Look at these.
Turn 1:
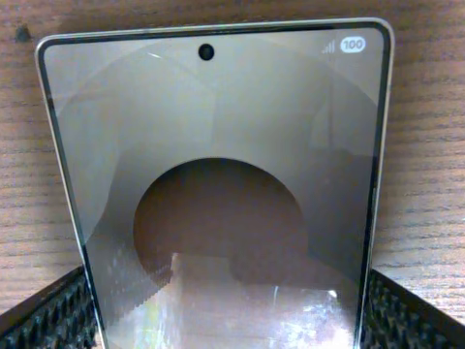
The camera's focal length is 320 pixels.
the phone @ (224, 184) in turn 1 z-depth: 7.8 centimetres.
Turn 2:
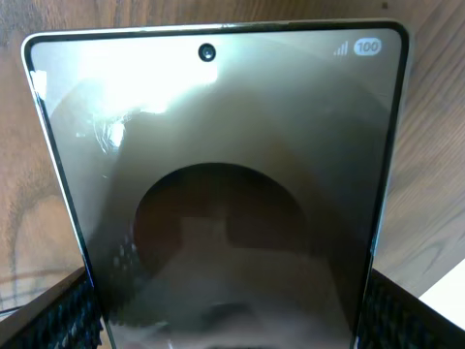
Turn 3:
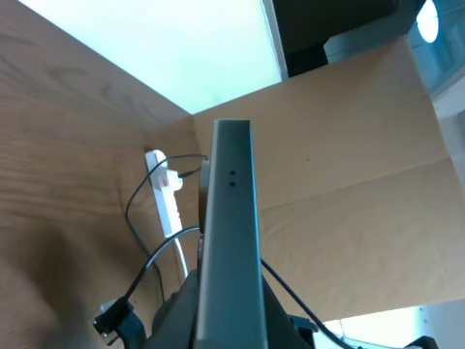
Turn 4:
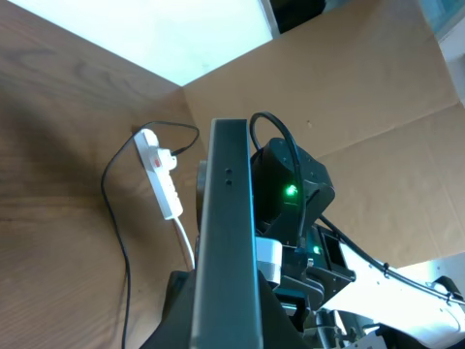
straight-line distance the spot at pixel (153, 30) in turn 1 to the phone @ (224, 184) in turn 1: 3.9 centimetres.
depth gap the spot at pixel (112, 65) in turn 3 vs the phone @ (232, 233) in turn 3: 64.5 centimetres.
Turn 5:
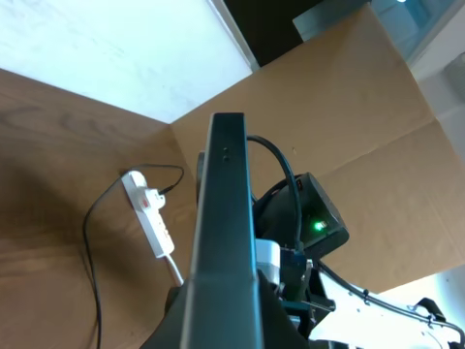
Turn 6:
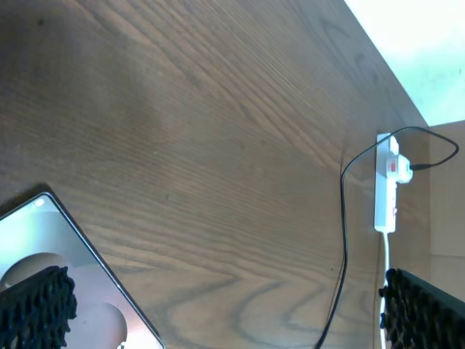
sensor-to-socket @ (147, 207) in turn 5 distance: 69.1 centimetres.
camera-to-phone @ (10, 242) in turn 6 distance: 19.1 centimetres.
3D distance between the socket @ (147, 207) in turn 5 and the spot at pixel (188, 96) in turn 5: 46.1 centimetres.
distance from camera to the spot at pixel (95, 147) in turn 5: 68.8 centimetres.
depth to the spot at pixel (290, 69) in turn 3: 110.8 centimetres.
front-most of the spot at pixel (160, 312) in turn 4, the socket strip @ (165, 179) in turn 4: The spot at pixel (160, 312) in turn 4.
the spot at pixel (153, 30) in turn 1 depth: 7.0 centimetres.
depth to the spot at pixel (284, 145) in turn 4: 27.4 centimetres.
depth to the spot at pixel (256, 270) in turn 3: 7.5 centimetres.
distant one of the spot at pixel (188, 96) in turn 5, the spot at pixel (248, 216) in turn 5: The spot at pixel (188, 96) in turn 5.
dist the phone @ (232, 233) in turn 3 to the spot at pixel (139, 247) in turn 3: 58.4 centimetres.
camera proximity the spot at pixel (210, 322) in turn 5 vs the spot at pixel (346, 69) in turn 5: The spot at pixel (210, 322) in turn 5.
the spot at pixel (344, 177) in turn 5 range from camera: 98.7 centimetres.
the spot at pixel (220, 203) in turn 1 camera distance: 8.0 centimetres.
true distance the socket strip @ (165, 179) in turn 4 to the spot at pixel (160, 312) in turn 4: 65.4 centimetres.
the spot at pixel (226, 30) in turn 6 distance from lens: 35.9 centimetres.
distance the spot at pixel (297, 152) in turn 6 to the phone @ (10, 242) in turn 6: 34.9 centimetres.
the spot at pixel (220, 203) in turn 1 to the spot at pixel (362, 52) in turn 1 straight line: 4.8 centimetres.
